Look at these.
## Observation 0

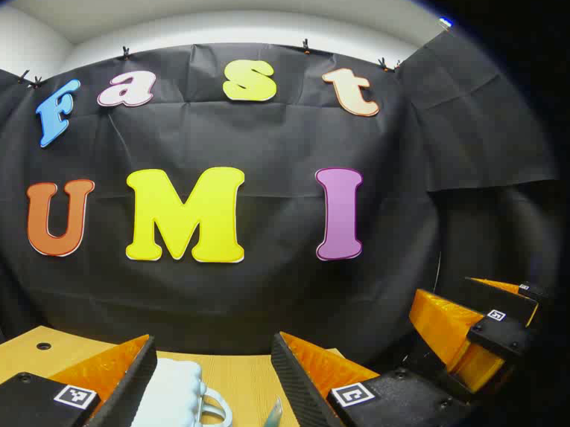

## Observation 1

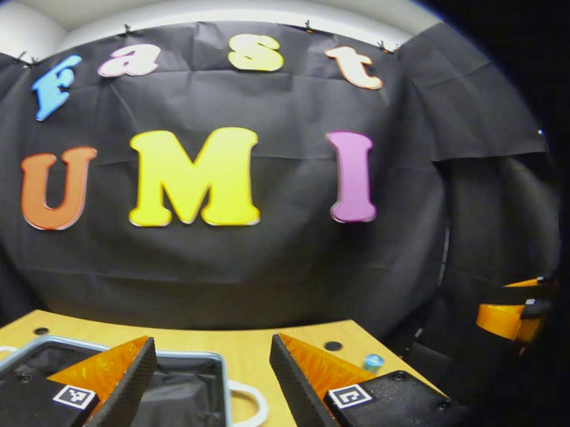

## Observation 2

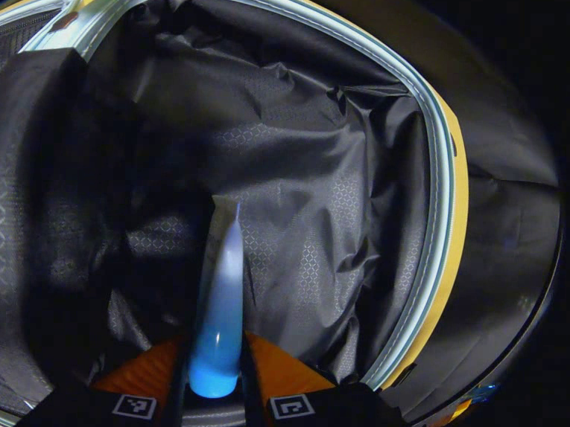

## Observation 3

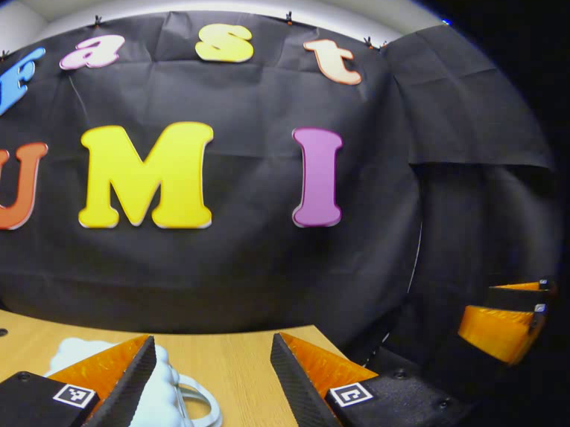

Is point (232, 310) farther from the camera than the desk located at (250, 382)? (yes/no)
yes

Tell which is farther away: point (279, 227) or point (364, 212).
point (364, 212)

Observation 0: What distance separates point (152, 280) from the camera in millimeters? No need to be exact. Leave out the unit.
506

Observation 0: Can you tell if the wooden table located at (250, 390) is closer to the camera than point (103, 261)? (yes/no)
yes

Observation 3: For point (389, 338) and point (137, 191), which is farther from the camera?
point (389, 338)

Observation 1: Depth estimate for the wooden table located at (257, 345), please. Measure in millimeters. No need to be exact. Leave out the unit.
473

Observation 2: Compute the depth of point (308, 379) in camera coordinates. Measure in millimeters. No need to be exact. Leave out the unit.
86

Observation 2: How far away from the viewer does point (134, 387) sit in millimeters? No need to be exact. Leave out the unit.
60

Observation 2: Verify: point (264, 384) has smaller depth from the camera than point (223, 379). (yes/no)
yes

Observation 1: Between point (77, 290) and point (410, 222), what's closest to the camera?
point (77, 290)

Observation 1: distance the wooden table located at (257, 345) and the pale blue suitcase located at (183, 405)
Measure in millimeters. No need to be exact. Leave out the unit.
261

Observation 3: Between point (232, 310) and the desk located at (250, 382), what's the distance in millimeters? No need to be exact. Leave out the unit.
237

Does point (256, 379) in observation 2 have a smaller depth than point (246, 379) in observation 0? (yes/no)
yes

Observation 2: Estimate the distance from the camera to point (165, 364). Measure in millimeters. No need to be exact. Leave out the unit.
86

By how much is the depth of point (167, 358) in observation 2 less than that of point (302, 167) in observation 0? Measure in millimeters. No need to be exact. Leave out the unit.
568

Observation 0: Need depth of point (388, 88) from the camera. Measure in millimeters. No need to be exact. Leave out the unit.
804

